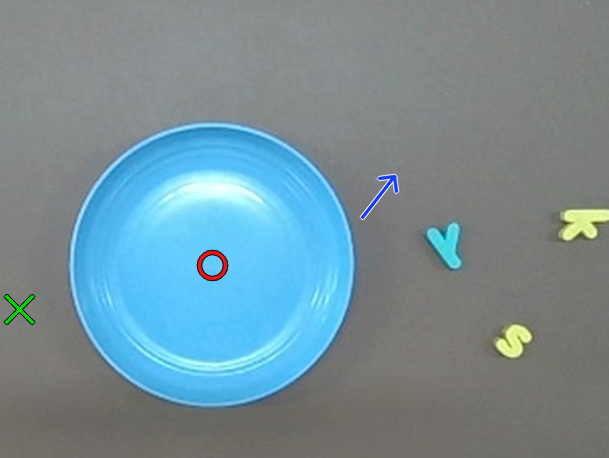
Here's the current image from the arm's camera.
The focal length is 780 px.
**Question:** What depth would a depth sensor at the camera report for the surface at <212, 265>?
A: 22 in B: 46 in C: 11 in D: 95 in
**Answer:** A

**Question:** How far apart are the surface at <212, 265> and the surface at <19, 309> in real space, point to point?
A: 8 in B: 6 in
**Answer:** B

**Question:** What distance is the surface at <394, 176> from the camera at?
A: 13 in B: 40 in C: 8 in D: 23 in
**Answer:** D

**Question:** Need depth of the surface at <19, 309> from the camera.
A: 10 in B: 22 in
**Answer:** B

